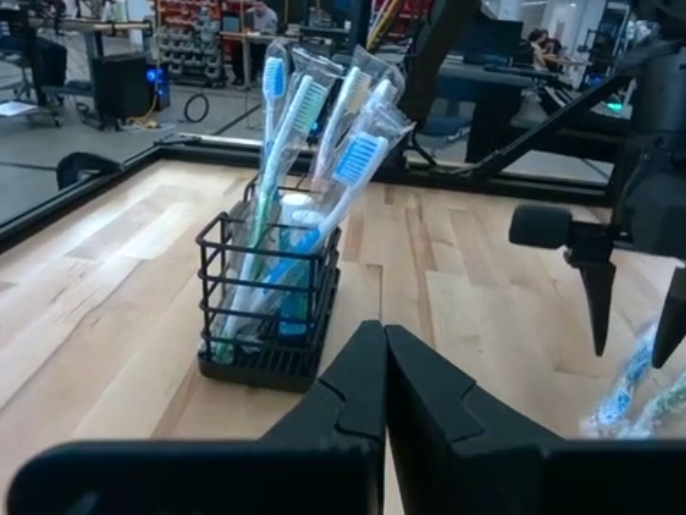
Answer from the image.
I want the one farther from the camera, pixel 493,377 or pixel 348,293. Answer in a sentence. I'd go with pixel 348,293.
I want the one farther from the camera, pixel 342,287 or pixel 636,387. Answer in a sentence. I'd go with pixel 342,287.
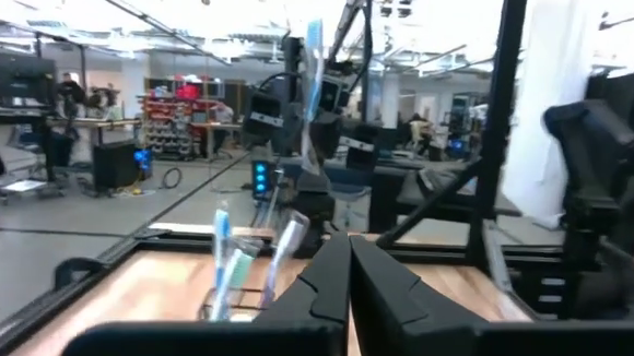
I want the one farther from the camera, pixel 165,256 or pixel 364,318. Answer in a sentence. I'd go with pixel 165,256.
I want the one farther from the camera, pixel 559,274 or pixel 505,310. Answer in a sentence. I'd go with pixel 559,274.
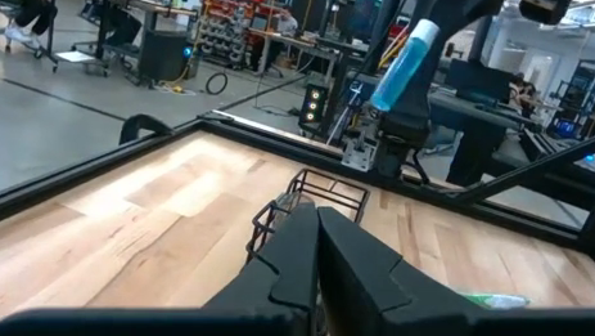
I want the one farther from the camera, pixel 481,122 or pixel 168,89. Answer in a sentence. I'd go with pixel 168,89.
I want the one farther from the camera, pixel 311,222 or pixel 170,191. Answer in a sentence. I'd go with pixel 170,191.
